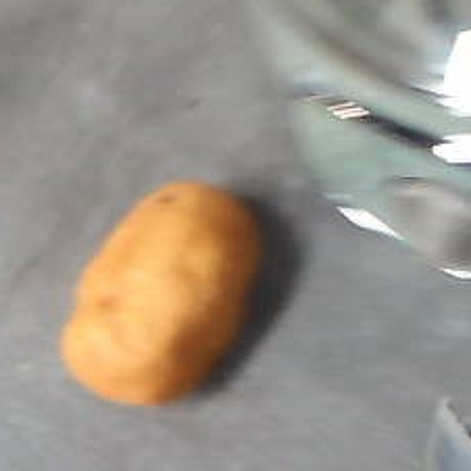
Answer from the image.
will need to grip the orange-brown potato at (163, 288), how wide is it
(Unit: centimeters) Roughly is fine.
I'd say 6cm.
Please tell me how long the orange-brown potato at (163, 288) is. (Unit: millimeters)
close to 92mm
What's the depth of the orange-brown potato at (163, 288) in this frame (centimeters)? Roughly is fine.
Depth: 34cm.
